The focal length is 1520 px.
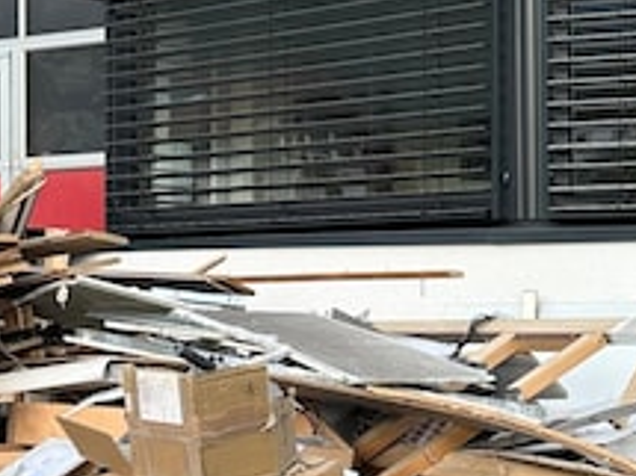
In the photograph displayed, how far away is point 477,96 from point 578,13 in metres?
0.52

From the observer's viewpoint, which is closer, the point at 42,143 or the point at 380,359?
the point at 380,359

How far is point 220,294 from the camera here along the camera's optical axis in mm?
5392

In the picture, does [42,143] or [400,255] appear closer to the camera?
[400,255]

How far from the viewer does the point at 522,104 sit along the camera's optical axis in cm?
632

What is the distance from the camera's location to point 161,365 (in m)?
4.40

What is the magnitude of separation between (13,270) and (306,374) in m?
1.05

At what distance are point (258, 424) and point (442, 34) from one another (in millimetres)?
3435

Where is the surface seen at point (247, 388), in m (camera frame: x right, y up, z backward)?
(-0.16, -0.33, -3.39)

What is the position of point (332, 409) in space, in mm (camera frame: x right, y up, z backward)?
(39, -494, -4440)

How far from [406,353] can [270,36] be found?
9.44ft

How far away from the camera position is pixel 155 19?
293 inches

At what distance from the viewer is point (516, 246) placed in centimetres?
631

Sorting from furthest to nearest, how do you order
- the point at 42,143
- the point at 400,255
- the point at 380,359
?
1. the point at 42,143
2. the point at 400,255
3. the point at 380,359

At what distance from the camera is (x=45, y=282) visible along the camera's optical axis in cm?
480

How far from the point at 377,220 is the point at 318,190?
13.9 inches

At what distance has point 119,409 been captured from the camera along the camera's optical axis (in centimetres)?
442

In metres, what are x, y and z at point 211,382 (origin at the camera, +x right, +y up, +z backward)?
(-0.23, -0.31, -3.30)

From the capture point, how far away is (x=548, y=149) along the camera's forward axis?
6281 mm

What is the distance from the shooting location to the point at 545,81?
6.29 m

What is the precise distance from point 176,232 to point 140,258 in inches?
8.5

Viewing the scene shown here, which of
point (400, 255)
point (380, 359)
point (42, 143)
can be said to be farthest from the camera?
point (42, 143)
